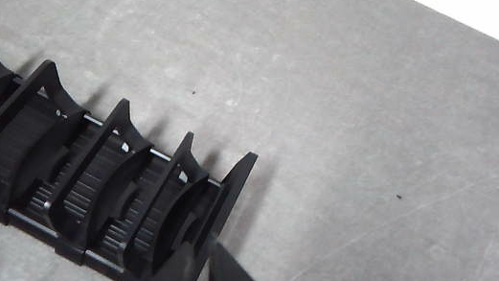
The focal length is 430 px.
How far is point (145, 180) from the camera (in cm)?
37.6
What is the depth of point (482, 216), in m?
0.420
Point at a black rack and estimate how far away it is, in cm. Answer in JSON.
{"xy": [74, 202], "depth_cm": 35.1}
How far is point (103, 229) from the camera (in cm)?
34.1
